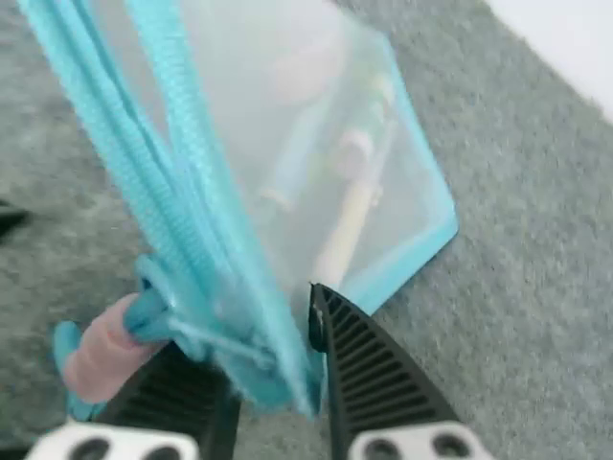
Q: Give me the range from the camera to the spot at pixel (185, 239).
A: Approximately 9.6 cm
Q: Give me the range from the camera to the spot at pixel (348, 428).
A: Approximately 8.0 cm
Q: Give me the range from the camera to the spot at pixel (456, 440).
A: Approximately 7.4 cm
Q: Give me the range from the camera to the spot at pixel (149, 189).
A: Approximately 9.2 cm
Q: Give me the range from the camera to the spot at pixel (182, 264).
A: Approximately 9.6 cm
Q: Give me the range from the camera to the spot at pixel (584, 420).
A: Approximately 23.6 cm
